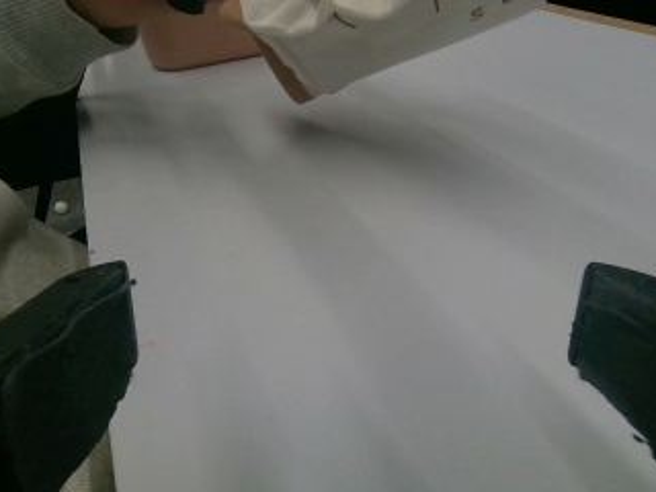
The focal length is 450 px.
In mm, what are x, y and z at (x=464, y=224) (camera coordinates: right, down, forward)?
(67, -11, 224)

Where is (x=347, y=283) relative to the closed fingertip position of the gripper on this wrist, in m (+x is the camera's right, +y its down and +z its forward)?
(0.003, 0.010, 0.082)

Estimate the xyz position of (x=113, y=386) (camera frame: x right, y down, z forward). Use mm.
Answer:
(-34, 23, 70)

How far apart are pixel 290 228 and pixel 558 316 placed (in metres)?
0.125

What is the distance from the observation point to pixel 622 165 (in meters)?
0.260

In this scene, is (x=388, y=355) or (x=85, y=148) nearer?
(x=388, y=355)

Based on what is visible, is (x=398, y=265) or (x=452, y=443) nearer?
(x=452, y=443)

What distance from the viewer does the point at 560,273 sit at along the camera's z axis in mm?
194

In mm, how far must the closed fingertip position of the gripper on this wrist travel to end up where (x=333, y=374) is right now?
61

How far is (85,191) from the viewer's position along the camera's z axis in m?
0.260

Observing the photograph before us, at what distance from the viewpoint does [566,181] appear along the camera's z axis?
9.82 inches

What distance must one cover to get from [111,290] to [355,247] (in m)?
0.151

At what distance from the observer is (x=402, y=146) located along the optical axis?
11.29 inches

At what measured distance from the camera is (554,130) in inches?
11.63

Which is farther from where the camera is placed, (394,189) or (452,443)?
(394,189)

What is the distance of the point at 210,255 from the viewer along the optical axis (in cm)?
21.2

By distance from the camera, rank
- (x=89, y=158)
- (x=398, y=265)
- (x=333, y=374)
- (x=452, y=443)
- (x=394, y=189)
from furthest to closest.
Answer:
(x=89, y=158)
(x=394, y=189)
(x=398, y=265)
(x=333, y=374)
(x=452, y=443)

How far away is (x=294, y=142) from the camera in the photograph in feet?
0.970

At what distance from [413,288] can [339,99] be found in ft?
0.671

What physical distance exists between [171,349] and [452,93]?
0.284 metres

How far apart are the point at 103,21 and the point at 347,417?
287 millimetres

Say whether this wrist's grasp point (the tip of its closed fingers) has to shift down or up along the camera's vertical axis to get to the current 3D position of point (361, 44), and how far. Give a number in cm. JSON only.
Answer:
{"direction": "up", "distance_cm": 10.8}

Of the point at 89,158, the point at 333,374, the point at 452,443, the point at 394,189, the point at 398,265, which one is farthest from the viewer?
the point at 89,158

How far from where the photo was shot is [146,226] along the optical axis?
23.2cm

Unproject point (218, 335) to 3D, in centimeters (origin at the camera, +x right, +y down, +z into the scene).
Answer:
(-4.3, 3.5, 17.5)

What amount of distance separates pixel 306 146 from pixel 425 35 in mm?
102

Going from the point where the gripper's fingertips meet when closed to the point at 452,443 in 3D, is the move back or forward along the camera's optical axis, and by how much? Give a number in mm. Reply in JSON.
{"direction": "forward", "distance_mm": 26}
